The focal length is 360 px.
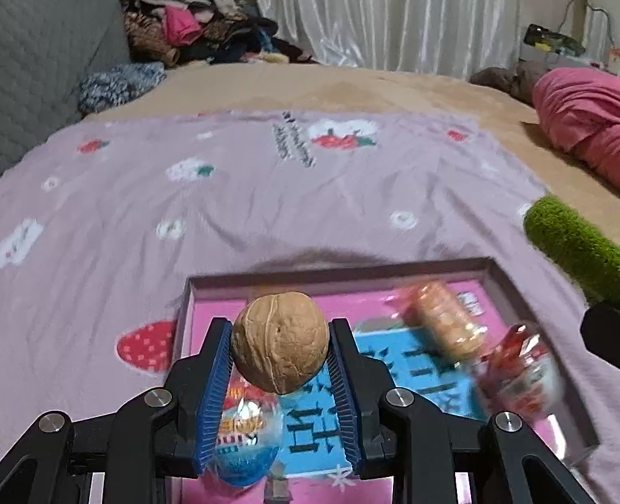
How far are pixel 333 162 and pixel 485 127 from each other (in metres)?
0.540

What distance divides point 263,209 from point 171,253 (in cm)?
12.5

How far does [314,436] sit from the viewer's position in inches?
9.07

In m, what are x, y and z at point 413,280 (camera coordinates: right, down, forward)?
(0.101, 0.028, 0.343)

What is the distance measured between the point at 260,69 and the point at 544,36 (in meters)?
2.615

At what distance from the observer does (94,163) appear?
20.02 inches

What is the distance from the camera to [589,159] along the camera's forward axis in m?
0.663

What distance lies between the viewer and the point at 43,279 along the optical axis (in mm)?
309

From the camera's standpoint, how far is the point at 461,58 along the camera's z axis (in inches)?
93.25

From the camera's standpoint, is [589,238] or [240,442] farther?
[240,442]

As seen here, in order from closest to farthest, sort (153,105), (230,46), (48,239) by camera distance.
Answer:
(48,239) → (153,105) → (230,46)

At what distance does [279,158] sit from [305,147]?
64mm

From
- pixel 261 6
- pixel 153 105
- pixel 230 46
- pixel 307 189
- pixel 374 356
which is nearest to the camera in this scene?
pixel 374 356

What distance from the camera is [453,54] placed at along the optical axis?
233.5cm

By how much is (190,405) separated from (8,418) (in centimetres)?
25.1

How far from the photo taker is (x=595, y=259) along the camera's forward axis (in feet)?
0.307

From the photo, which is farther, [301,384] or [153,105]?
[153,105]

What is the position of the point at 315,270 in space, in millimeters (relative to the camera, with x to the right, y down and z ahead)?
(5, 17, 327)

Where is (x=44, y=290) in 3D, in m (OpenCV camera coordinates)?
(-0.269, 0.043, 0.297)

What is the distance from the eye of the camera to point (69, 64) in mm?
786

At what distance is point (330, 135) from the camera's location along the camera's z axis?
0.647 meters

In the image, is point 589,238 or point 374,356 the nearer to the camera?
point 589,238

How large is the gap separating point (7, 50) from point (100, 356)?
796 mm
